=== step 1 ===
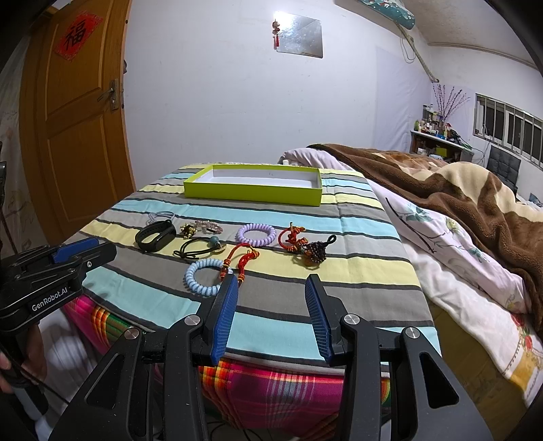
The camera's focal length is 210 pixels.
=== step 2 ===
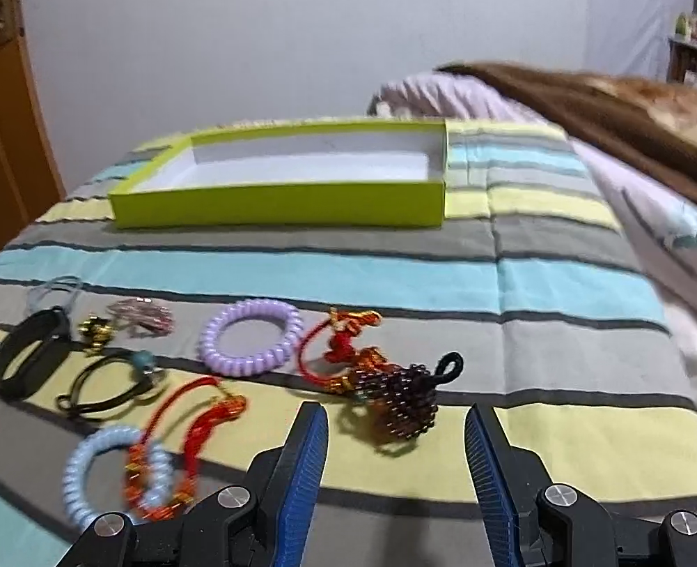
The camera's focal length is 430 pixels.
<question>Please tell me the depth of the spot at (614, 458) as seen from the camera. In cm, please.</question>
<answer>13.3</answer>
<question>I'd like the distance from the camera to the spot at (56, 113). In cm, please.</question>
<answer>109.7</answer>
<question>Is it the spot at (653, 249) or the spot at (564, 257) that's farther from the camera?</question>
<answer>spot at (653, 249)</answer>
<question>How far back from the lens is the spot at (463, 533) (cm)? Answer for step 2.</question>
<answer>12.4</answer>
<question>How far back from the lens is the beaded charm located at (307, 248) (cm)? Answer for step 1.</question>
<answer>24.4</answer>
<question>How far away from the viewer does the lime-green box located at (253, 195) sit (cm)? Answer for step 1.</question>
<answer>38.7</answer>
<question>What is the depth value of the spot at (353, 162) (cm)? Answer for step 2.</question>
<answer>39.0</answer>
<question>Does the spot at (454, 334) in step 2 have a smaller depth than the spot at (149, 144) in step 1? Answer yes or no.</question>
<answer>Yes.</answer>
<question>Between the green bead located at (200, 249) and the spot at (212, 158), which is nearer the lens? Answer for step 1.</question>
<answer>green bead located at (200, 249)</answer>
